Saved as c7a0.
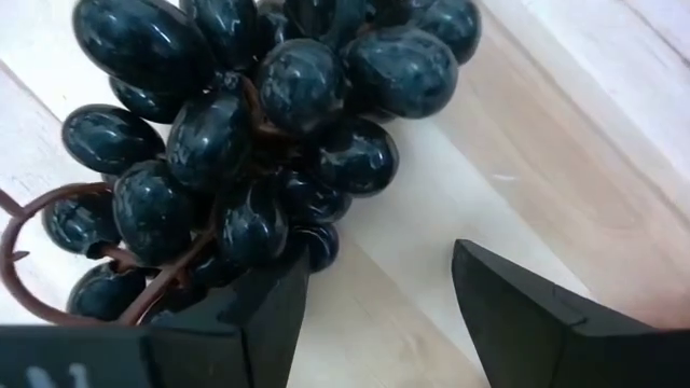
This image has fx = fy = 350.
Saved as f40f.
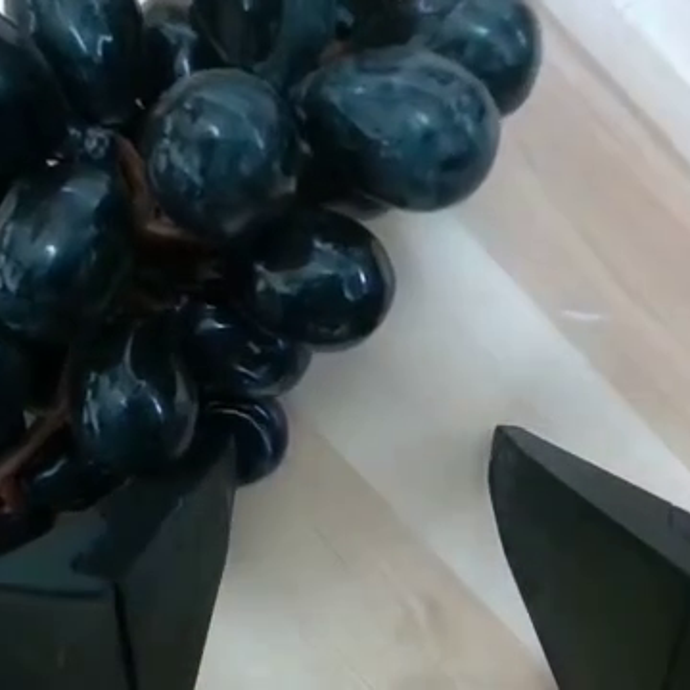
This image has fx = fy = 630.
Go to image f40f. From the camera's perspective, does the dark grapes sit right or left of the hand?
Left
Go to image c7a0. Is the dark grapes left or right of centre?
Left
